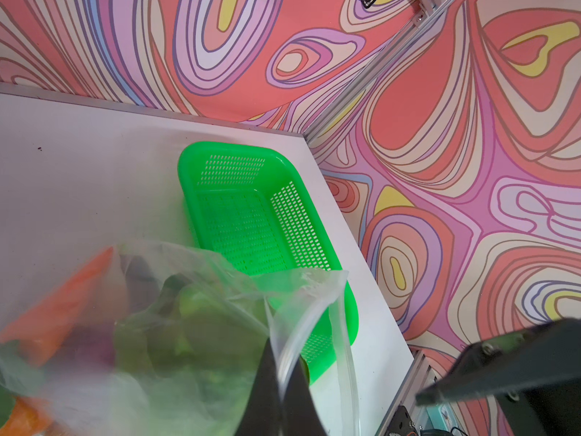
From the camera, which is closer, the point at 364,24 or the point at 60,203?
the point at 60,203

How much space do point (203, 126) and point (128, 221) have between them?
0.934 ft

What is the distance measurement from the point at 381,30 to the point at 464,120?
0.975 ft

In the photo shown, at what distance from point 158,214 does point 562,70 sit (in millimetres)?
805

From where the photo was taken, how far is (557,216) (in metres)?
0.53

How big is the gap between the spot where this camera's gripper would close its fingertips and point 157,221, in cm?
36.5

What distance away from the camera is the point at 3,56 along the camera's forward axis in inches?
12.58

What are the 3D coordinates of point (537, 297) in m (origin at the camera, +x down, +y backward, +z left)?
(0.162, -0.567, -0.540)

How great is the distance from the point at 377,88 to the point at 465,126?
25.4 cm

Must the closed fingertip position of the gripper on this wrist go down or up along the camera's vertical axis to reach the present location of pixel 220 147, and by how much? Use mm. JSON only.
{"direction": "up", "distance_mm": 164}

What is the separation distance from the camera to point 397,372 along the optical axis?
62.2 cm

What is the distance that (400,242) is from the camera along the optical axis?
0.74 metres

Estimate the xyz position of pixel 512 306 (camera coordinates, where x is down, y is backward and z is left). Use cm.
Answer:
(19.1, -59.5, -51.1)

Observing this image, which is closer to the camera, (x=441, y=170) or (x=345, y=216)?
(x=441, y=170)

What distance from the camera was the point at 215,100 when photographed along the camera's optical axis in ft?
1.86

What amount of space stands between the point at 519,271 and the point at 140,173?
81.3cm

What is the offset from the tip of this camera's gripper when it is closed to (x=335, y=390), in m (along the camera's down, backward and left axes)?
(0.259, -0.382, -0.091)

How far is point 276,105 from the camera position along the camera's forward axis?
0.69m

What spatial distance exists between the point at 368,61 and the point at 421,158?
0.30 metres

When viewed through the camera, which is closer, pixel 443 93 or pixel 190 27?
pixel 190 27

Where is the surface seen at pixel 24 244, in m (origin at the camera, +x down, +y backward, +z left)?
(0.029, -0.273, 0.316)

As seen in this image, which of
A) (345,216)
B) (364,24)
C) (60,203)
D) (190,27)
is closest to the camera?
(60,203)

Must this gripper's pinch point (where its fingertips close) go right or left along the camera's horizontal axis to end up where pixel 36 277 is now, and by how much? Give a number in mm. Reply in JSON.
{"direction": "left", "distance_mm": 289}

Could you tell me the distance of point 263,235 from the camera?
51.6 cm

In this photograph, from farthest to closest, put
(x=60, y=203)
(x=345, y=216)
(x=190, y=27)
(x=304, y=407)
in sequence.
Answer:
(x=345, y=216)
(x=190, y=27)
(x=60, y=203)
(x=304, y=407)

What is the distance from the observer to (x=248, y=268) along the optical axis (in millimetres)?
460

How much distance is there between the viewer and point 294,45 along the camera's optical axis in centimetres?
54.6
